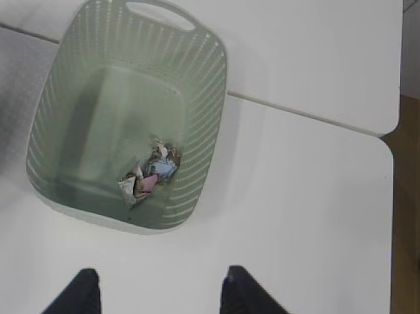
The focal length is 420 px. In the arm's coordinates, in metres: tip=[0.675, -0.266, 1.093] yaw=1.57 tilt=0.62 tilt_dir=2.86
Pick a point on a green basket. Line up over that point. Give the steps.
Green basket: at (70, 104)
Where the gripper would land: (94, 267)
Offset right in the image ≈ -0.027 m
Offset up in the image ≈ 0.170 m
Image right, in the arm's axes = (cos(yaw), sin(yaw)) = (cos(1.57), sin(1.57)) = (0.001, 1.000)
Image up, in the arm's axes = (-sin(yaw), cos(yaw)) = (-1.000, 0.001)
Move = offset right × image right + offset up × image up = -0.027 × (0.001, 1.000) + 0.170 × (-1.000, 0.001) = (-0.170, -0.027) m
Target = tip + move = (0.675, -0.266) + (-0.170, -0.027) = (0.505, -0.293) m
Distance to move = √((-0.170)² + (-0.027)²) = 0.172 m
Lined up before moving (within 0.02 m)? 0.172 ≥ 0.02, so no
